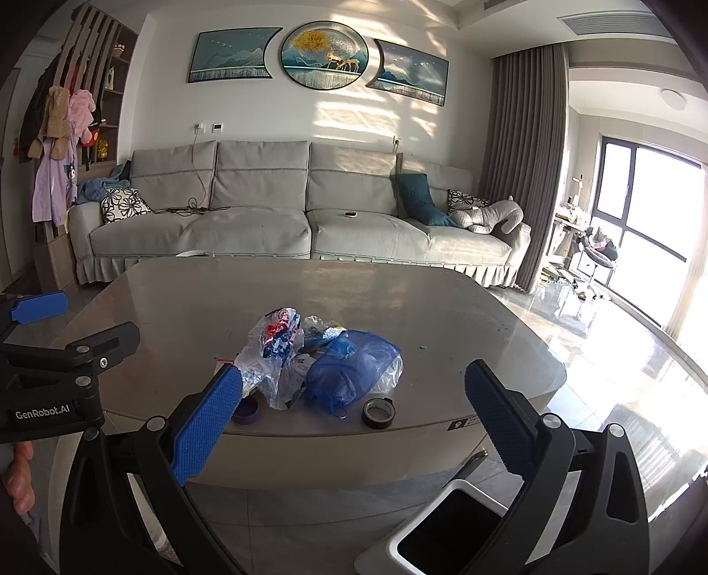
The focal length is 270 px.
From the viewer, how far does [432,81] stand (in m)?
1.921

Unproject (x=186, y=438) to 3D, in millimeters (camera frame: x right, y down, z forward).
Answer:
(-52, 46, 64)

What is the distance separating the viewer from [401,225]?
64.30 inches

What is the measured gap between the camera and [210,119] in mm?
1697

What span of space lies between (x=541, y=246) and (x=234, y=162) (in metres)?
2.502

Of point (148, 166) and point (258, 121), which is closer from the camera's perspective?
point (148, 166)

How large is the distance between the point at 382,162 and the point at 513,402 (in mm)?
2232

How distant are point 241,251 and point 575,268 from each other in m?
3.914

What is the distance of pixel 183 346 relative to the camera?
0.435 meters

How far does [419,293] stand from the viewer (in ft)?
2.564

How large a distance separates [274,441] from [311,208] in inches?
71.30

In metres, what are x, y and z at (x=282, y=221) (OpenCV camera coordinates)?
(-0.396, -0.391, 1.459)

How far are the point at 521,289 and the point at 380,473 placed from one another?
224.2 cm

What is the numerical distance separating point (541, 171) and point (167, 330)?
2.562m

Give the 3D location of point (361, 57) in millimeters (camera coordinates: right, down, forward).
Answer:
(74, -2031, 1710)

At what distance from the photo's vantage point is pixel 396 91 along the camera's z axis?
193.2 centimetres

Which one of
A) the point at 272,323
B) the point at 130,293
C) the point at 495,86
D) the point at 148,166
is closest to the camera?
the point at 272,323

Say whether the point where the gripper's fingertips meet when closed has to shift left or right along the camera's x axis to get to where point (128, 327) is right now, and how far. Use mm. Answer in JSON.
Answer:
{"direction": "left", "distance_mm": 115}

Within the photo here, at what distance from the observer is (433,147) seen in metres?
2.245

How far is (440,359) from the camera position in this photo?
513mm

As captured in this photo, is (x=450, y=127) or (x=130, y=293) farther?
(x=450, y=127)

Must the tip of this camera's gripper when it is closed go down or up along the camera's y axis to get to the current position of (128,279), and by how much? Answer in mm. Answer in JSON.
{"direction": "up", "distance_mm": 72}

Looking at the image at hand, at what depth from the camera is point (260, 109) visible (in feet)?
5.826

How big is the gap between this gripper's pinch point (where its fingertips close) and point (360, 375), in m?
0.278

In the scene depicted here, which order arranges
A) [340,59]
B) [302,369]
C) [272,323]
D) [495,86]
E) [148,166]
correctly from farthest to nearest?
[495,86] > [340,59] > [148,166] > [302,369] > [272,323]

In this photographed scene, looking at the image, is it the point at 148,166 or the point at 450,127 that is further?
the point at 450,127

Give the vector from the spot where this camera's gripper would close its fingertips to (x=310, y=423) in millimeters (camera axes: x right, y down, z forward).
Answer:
(-61, 147, 217)
